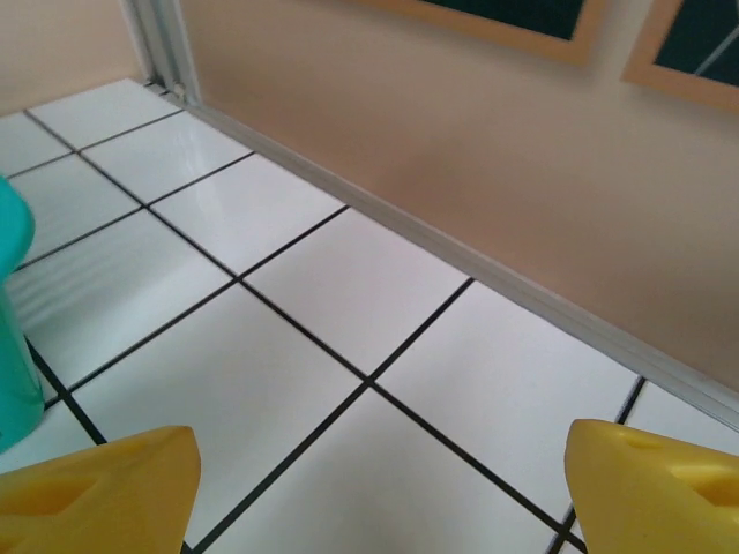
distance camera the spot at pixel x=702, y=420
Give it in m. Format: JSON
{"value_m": 0.209}

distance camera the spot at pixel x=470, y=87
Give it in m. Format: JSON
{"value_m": 0.286}

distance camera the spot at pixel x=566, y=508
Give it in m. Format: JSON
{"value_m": 0.179}

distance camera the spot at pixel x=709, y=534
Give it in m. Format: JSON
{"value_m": 0.055}

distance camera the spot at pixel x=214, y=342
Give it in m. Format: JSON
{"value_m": 0.232}

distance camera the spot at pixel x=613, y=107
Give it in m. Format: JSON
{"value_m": 0.238}

